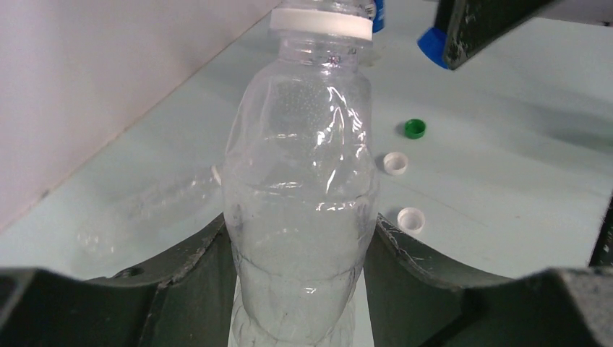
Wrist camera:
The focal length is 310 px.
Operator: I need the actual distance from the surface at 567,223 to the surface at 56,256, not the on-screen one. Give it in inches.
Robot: approx. 26.5 in
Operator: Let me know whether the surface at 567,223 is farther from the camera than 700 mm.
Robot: no
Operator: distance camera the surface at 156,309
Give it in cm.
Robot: approx. 5.6 cm
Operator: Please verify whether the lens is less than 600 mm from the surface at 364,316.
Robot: yes
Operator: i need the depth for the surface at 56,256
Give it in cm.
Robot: approx. 45.6 cm
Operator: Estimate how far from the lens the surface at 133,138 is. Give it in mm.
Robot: approx. 584 mm
